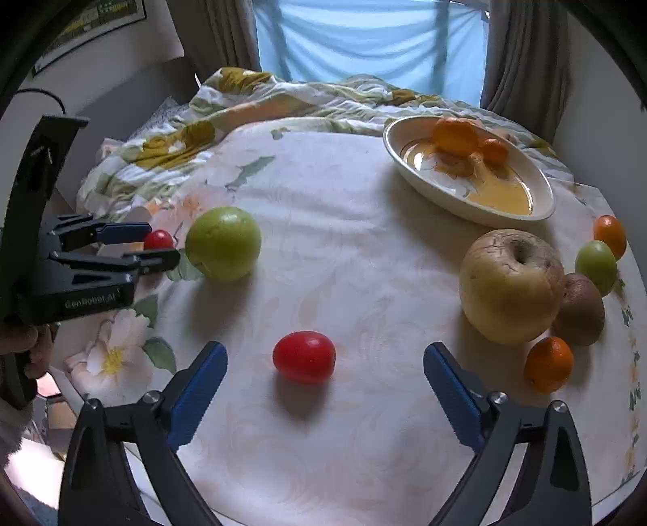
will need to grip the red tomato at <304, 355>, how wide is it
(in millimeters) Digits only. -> 33
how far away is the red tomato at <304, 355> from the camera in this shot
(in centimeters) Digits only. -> 12.2
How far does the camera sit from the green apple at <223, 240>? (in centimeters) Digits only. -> 14.6
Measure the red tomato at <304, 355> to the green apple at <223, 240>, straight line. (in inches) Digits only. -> 3.4
